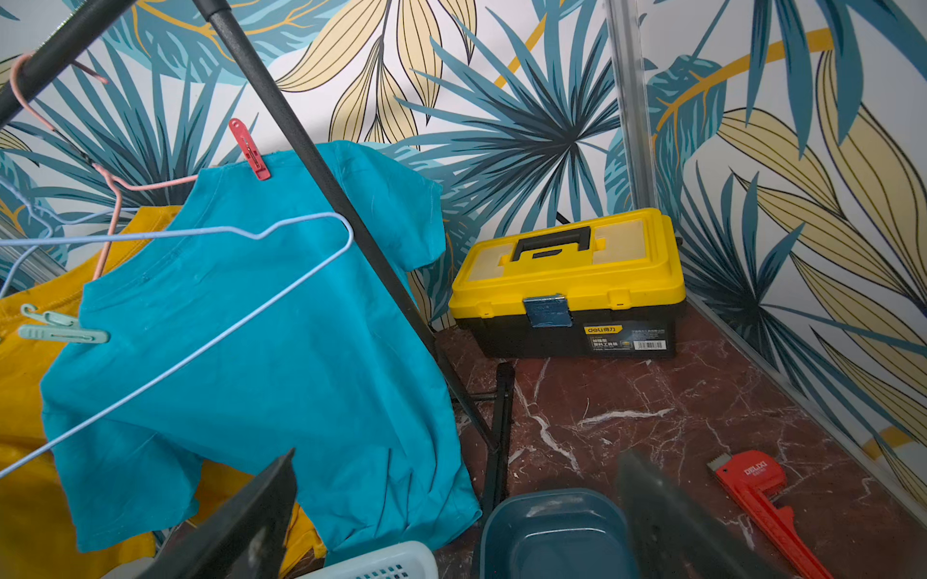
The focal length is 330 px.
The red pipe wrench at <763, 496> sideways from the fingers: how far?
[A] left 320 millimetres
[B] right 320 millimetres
[B]
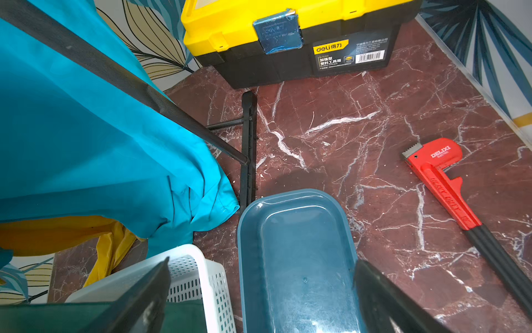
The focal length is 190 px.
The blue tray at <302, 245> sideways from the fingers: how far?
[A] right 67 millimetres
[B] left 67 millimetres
[A]
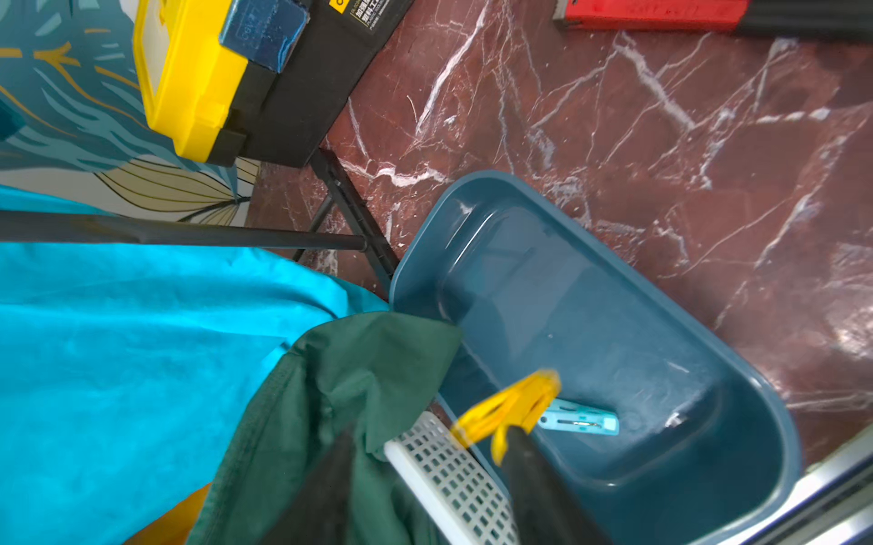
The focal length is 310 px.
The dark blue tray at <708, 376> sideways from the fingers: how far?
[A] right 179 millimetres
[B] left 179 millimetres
[A]
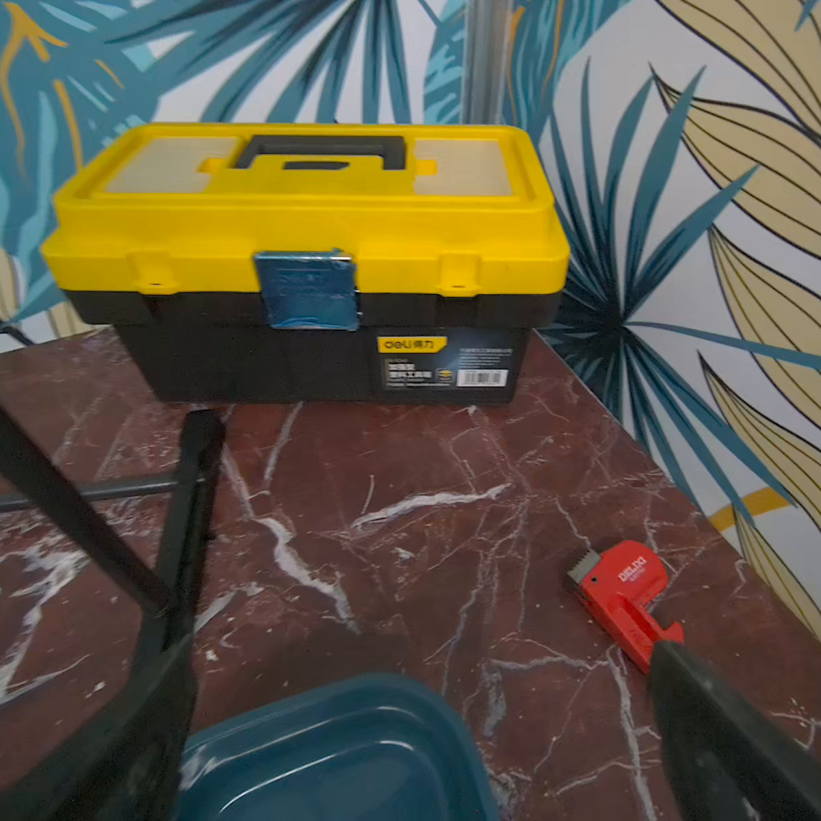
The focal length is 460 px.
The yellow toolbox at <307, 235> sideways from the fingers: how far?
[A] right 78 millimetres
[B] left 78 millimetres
[B]
